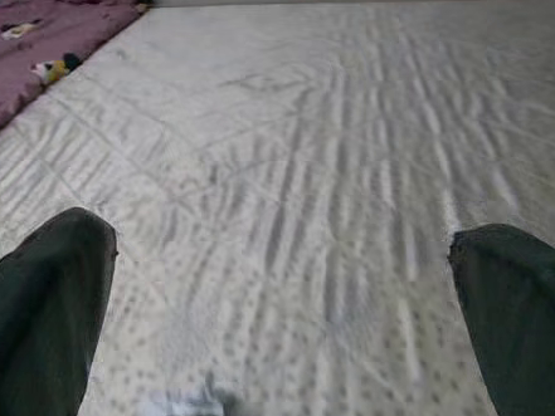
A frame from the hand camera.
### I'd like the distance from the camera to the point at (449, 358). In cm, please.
Its depth is about 44.1 cm.

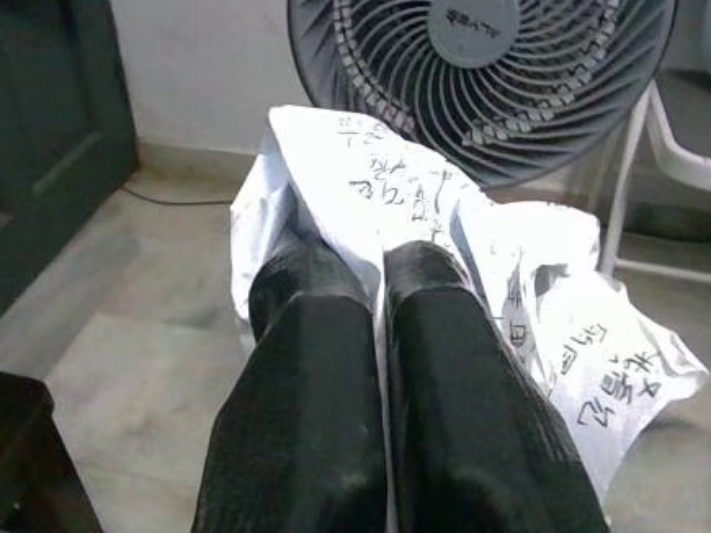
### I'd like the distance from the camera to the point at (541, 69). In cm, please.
Its depth is about 45.5 cm.

